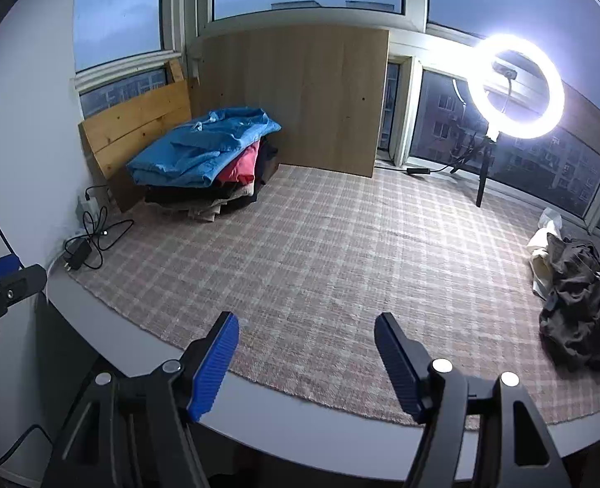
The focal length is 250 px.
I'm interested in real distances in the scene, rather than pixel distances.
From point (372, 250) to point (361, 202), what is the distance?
6.50 inches

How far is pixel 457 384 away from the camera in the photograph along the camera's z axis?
6.0 centimetres

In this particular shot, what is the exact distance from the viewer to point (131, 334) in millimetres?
337

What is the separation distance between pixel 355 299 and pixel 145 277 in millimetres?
394

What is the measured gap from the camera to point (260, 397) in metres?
0.28

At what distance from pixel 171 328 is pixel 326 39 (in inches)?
29.01

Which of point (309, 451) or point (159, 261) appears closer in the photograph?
point (309, 451)

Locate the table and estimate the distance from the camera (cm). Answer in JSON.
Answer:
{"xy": [346, 436], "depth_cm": 23.4}

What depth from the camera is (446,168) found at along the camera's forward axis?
73.7 cm

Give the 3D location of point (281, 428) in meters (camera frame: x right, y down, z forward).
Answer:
(-0.024, 0.219, 0.245)

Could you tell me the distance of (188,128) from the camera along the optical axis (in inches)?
20.62

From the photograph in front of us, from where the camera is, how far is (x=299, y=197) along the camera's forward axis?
61.3 centimetres

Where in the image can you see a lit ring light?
[515, 87]

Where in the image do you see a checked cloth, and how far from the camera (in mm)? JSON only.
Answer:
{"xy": [326, 254], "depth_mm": 466}

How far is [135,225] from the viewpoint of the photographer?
1.824ft

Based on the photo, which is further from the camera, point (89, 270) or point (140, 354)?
point (89, 270)

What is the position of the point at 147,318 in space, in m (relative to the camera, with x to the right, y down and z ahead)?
(-0.260, 0.124, 0.364)

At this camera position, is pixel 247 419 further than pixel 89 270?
No

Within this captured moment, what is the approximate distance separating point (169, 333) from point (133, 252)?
25.2 centimetres

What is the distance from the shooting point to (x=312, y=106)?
0.64m
